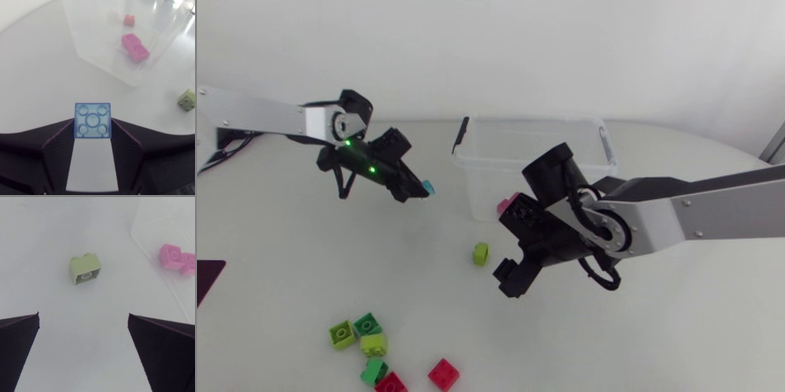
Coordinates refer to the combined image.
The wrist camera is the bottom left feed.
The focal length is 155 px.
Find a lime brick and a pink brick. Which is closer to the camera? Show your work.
Lime brick: at (86, 268), depth ≈ 16.6 cm
Pink brick: at (179, 259), depth ≈ 20.5 cm
Depths: 16.6 < 20.5
Answer: lime brick
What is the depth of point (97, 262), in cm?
17.0
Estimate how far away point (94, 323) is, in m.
0.17
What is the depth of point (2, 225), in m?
0.21
